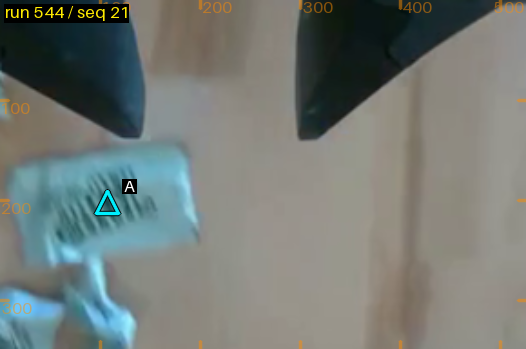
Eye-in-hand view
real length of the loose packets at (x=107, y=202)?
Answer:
I'd say 0.059 m.
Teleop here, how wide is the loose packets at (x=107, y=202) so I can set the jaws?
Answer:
Maybe 0.035 m.
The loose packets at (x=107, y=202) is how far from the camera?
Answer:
Close to 0.181 m.
